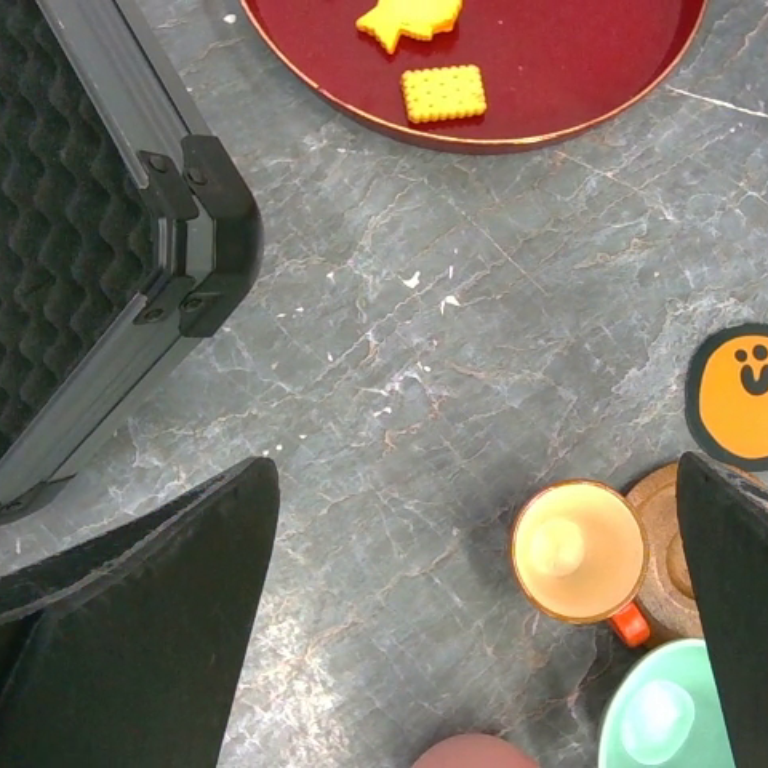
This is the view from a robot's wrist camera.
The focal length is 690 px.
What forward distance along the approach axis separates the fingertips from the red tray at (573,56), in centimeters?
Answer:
Around 35.4 centimeters forward.
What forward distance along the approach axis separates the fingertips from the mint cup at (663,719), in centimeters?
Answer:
Around 0.8 centimeters forward.
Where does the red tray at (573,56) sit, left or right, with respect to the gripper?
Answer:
I'm going with right.
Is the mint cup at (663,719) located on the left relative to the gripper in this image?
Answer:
Nope
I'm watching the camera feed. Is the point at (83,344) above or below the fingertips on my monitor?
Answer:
In the shot, the point at (83,344) is above the fingertips.
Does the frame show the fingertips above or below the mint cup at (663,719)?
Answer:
In the frame, the fingertips are above the mint cup at (663,719).
